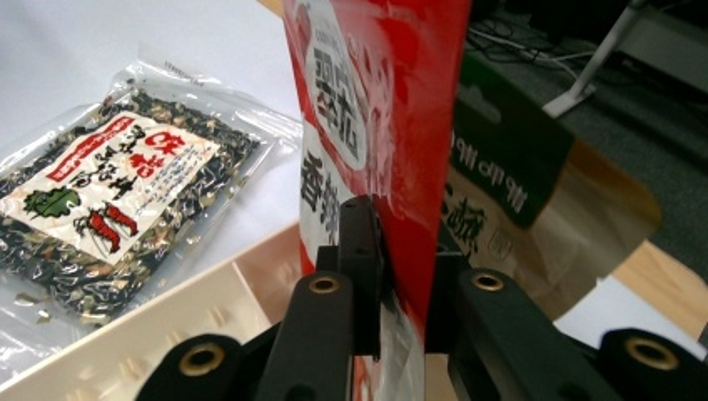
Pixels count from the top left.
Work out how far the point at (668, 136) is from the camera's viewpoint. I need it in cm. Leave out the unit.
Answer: 141.5
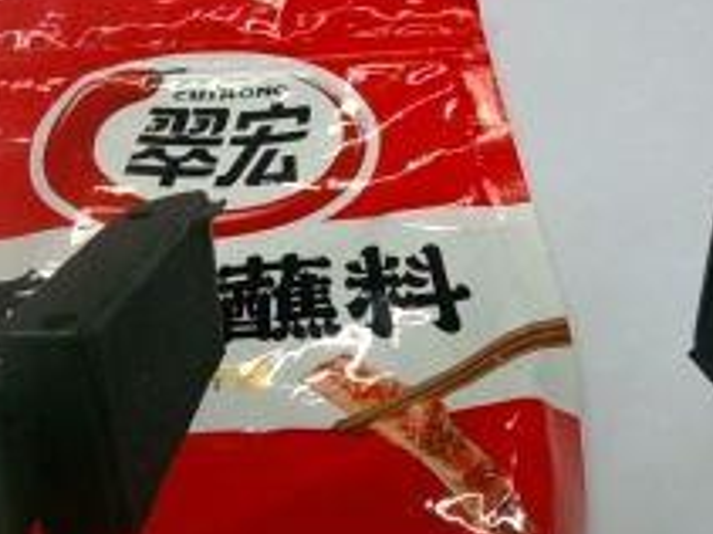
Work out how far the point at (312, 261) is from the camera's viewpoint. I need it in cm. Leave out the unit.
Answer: 16.8
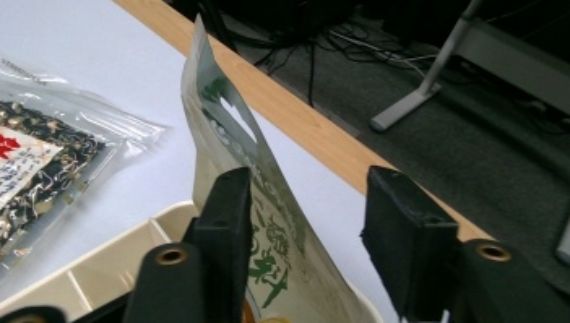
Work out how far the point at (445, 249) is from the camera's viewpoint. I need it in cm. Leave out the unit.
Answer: 7.2
